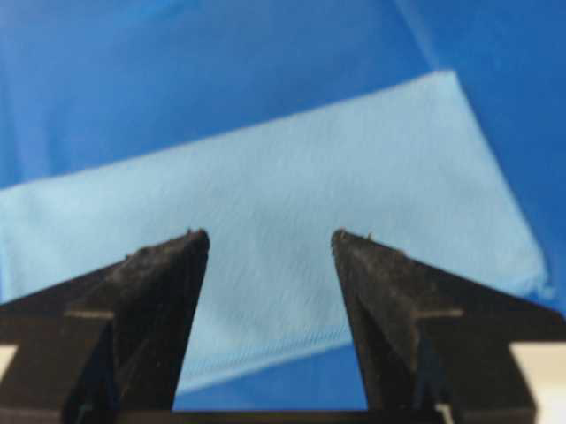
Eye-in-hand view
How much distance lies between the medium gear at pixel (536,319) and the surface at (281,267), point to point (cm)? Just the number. Not visible
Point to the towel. (292,194)
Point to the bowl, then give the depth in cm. Bowl not found
